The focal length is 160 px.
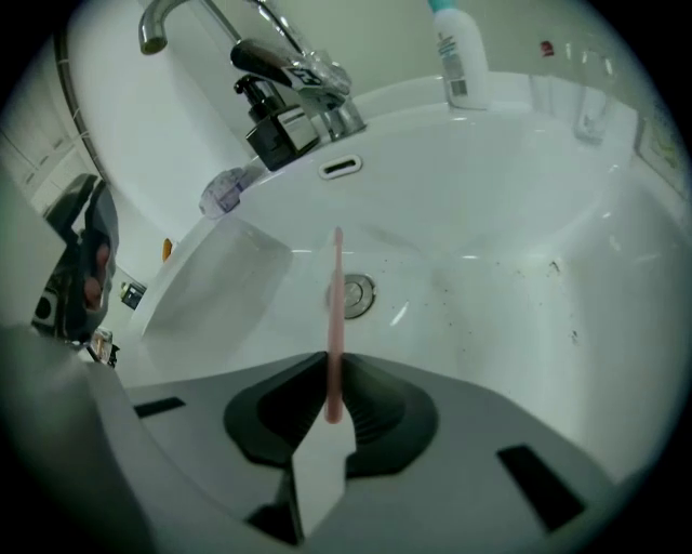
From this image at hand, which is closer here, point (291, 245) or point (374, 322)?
point (374, 322)

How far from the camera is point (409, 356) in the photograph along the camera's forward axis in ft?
0.461

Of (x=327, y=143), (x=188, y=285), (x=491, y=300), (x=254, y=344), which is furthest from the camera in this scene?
(x=188, y=285)

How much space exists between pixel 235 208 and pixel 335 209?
0.253 metres

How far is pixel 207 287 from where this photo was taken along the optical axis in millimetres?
290

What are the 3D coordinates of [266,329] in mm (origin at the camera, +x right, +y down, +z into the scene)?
(-112, 81, 234)

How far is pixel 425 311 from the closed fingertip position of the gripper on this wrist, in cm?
10.8

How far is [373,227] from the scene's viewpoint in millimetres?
194

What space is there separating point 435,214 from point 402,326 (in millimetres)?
120

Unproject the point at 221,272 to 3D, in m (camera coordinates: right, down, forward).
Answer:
(-0.255, -0.011, 0.309)

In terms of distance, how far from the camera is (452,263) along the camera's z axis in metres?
0.161

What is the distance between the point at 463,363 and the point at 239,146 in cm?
55.2

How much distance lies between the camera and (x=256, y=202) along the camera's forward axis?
261 millimetres

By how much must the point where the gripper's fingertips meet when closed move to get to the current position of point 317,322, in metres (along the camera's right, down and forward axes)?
(-0.021, 0.006, 0.099)

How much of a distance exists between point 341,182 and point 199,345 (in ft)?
1.261

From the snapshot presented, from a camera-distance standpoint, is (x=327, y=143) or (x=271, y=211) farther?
(x=271, y=211)

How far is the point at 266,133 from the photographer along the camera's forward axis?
160 mm

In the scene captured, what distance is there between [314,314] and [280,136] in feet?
0.774

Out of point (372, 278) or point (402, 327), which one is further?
point (372, 278)

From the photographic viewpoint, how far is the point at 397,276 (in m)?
0.189

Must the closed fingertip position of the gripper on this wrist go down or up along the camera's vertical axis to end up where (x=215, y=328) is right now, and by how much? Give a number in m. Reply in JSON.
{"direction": "down", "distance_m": 0.049}

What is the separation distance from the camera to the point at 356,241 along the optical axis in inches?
8.69

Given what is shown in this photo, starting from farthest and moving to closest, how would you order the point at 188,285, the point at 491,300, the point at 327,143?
the point at 188,285 → the point at 327,143 → the point at 491,300

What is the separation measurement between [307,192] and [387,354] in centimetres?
21.6

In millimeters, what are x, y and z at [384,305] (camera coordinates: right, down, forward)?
(51, 32, 179)

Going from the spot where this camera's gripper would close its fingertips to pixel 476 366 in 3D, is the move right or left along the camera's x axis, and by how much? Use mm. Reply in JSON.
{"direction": "right", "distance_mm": 126}

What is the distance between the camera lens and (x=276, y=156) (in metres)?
0.188
